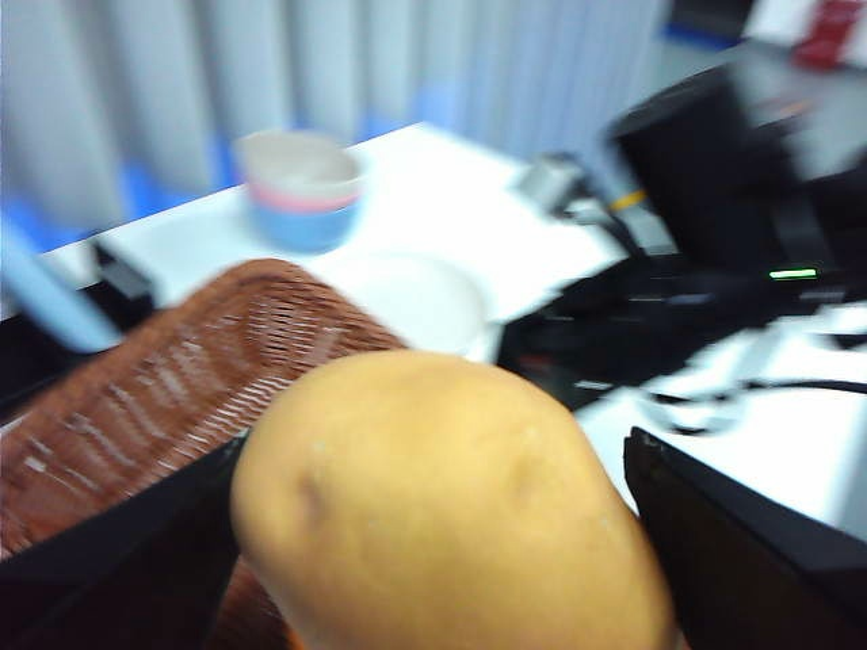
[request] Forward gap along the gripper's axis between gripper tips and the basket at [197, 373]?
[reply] 10.0 in.
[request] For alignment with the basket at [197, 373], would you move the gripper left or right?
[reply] Left.
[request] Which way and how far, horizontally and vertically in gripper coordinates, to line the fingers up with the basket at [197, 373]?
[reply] Left 6.4 in, then down 3.9 in.
